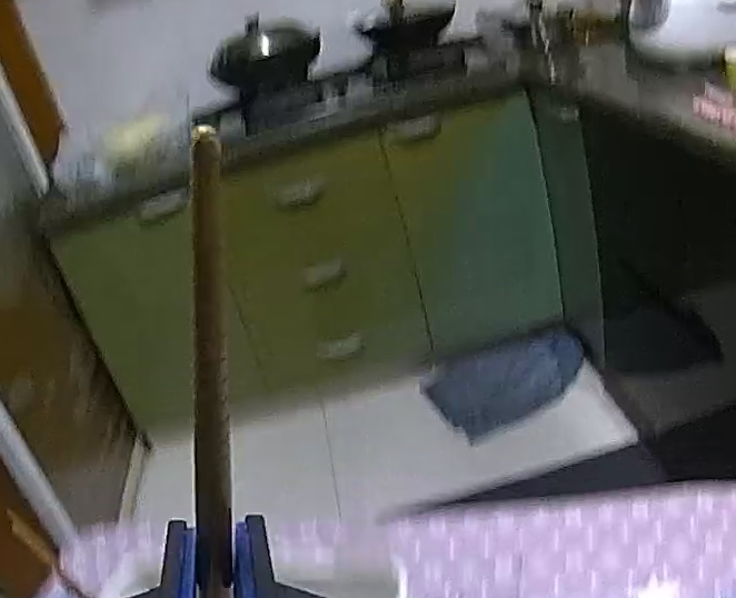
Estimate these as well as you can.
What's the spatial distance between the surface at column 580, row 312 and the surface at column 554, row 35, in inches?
29.6 in.

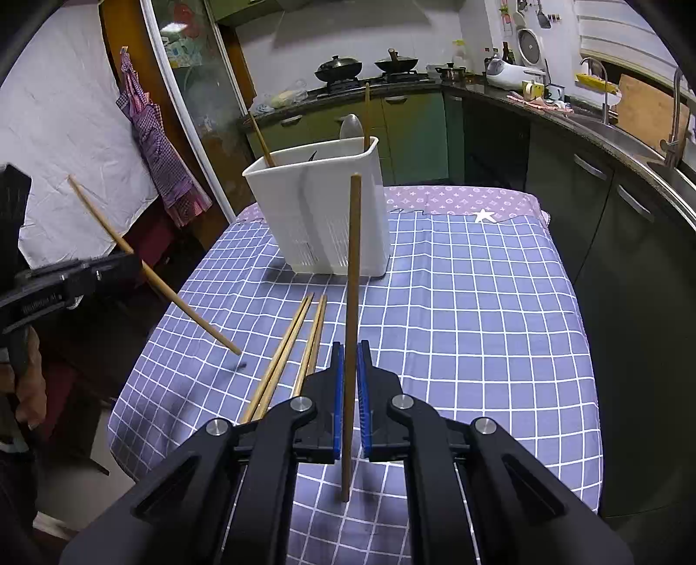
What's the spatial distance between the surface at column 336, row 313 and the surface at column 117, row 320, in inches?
69.3 in.

